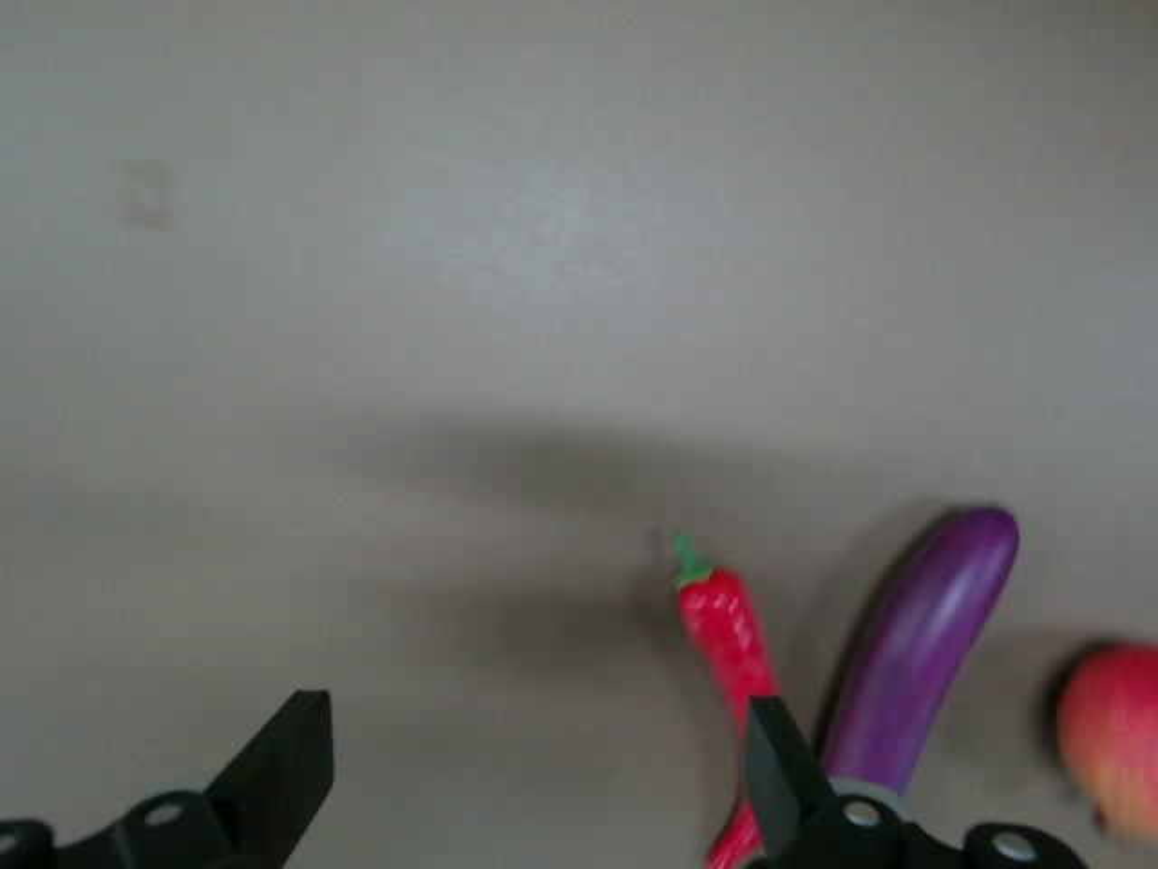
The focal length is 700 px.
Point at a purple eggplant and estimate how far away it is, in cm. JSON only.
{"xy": [927, 625], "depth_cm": 29.5}
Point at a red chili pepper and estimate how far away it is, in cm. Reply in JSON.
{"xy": [717, 614], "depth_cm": 31.2}
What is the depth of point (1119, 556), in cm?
32.7
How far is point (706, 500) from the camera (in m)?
0.322
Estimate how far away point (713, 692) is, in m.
0.338
